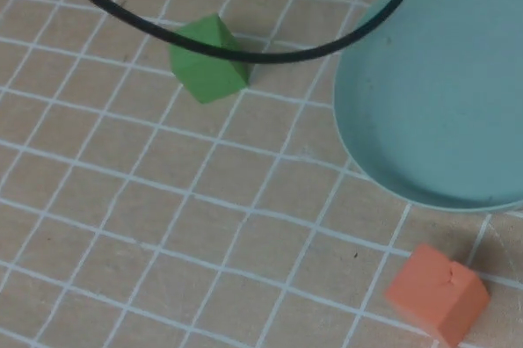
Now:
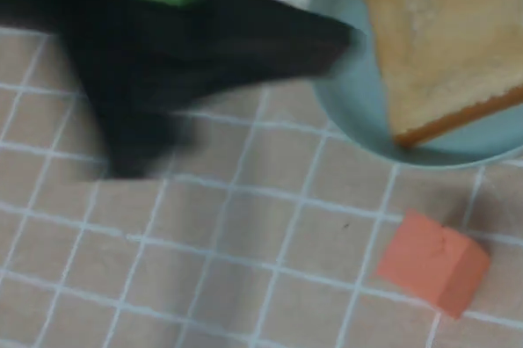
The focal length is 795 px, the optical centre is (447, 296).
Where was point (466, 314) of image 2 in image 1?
[462, 345]
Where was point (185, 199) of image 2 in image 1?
[203, 217]
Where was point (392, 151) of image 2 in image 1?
[406, 191]
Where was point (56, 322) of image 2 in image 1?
[60, 317]
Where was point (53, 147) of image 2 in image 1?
[77, 157]
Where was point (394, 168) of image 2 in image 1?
[406, 208]
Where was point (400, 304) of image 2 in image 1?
[400, 330]
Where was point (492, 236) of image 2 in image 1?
[493, 278]
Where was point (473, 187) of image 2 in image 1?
[478, 233]
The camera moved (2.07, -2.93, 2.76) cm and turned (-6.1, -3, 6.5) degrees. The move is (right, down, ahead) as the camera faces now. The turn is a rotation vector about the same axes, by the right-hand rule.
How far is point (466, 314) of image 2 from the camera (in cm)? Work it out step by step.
Match in image 1: (462, 345)
Lens distortion: small
With the camera's turn undone = (462, 345) rotated by (6.1, 3, -6.5) degrees = (504, 256)
Shift in y = 256 − 314 = -58 px
Pixels from centre = 256 − 296 = -40 px
Depth = (focal length × move down − pixels from centre × move ahead) / shift = (795 × (-2.93) − (-40) × 2.76) / (-58) = (-2329.35 − (-110.4)) / (-58) = -2218.95 / (-58) = 38.3 cm
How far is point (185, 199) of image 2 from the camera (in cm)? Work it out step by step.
Match in image 1: (203, 217)
Lens distortion: small
With the camera's turn undone = (203, 217) rotated by (6.1, 3, -6.5) degrees = (233, 158)
Shift in x = 233 − 185 = 48 px
Pixels from centre = 233 − 447 = -214 px
Depth = (focal length × move right − pixels from centre × move ahead) / shift = (795 × 2.07 − (-214) × 2.76) / 48 = (1645.65 − (-590.64)) / 48 = 2236.29 / 48 = 46.6 cm
